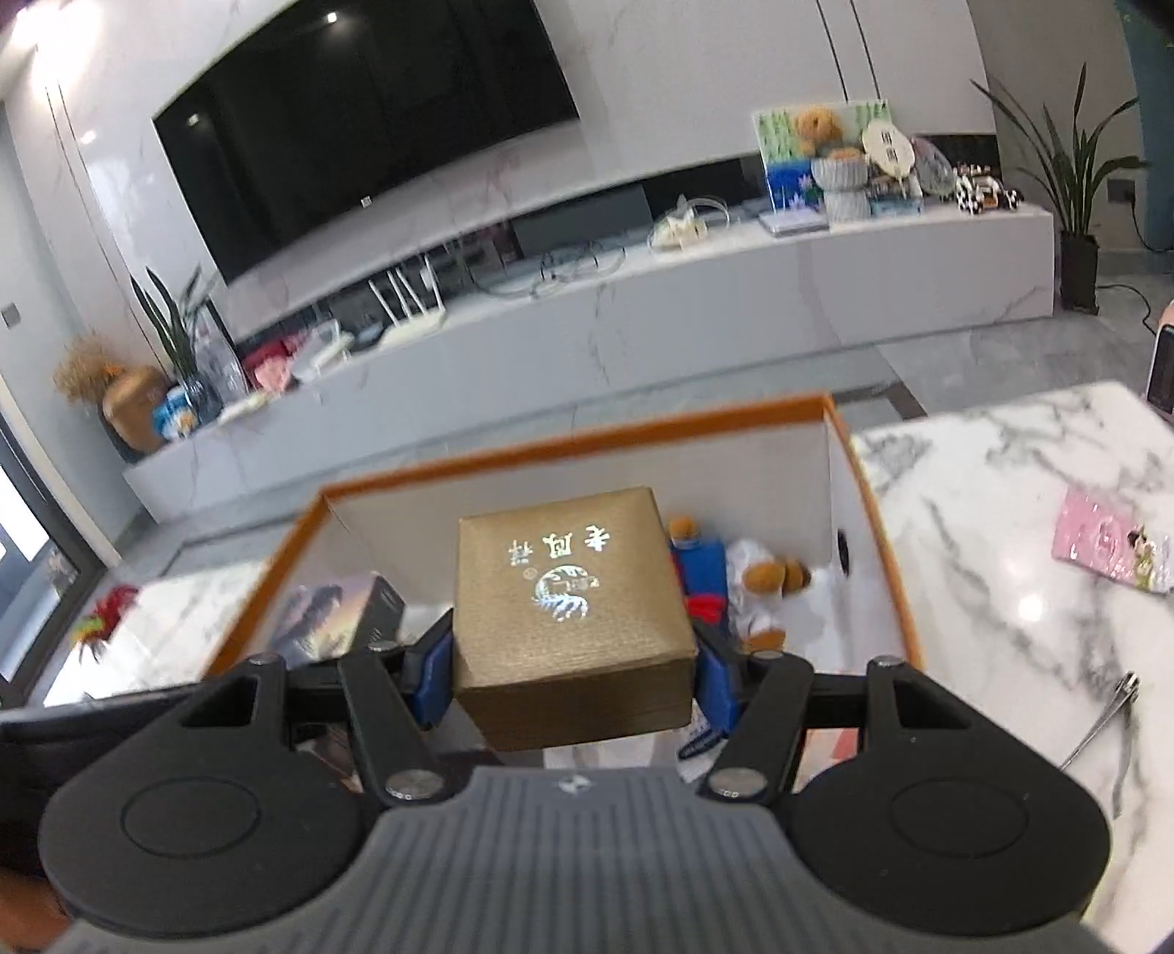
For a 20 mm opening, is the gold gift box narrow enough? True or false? False.
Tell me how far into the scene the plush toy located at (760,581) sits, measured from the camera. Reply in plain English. Somewhere near 235 mm.
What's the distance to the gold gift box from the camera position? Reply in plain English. 115 mm, roughly.
